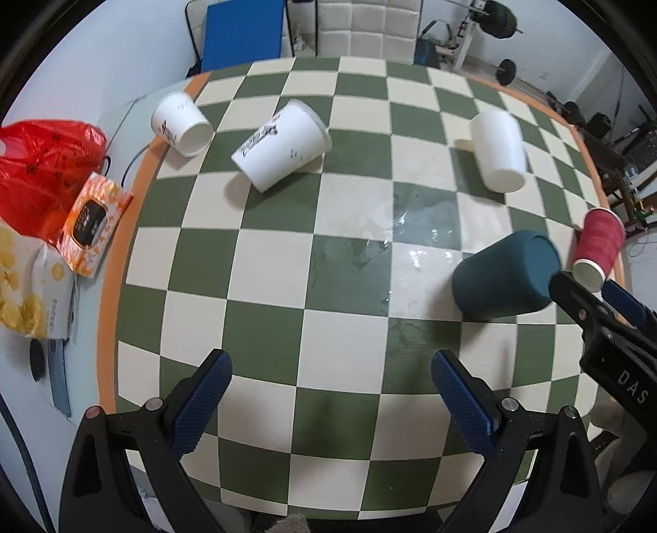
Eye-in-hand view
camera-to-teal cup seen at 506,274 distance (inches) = 6.0
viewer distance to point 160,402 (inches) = 2.6
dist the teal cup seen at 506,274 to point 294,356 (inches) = 7.6
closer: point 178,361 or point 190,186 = point 178,361
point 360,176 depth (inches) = 10.3
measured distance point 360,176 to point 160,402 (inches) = 10.6
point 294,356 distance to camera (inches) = 8.9
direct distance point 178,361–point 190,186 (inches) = 8.2
